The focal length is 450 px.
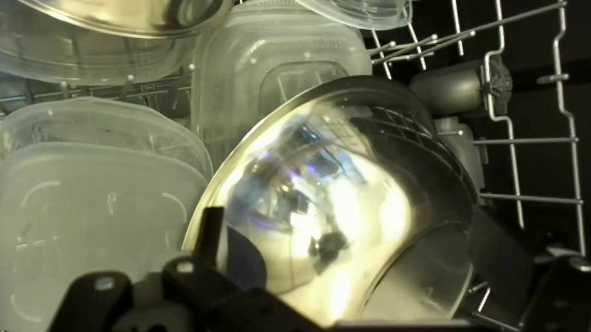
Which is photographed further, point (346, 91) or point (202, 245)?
point (346, 91)

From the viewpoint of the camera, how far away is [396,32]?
0.472 m

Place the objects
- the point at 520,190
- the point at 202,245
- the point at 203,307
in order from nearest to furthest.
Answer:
1. the point at 203,307
2. the point at 202,245
3. the point at 520,190

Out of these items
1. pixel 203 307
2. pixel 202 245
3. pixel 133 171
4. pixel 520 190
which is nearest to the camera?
pixel 203 307

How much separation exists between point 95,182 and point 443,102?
0.323 metres

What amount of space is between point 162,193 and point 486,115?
11.97 inches

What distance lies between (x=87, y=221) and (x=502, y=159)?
0.377 m

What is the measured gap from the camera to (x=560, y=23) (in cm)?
38.2

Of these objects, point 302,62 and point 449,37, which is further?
point 449,37

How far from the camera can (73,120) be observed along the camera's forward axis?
12.15 inches

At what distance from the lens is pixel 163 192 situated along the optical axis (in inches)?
12.24

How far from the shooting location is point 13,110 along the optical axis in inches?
12.64

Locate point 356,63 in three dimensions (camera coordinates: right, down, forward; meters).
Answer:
(0.044, -0.076, 0.343)

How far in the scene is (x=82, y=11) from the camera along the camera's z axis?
0.867ft

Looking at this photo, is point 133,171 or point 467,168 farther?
point 467,168

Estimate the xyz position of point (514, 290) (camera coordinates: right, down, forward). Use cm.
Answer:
(6.4, 3.7, 13.6)

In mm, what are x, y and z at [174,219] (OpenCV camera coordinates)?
(-88, 39, 322)

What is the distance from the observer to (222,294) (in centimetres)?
9.9

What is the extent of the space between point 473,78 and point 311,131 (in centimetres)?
19.8

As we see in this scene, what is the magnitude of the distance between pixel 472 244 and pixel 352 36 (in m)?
0.221

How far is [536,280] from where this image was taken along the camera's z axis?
126 millimetres

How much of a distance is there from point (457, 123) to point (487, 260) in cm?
32.8

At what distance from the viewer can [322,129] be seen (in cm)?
31.2
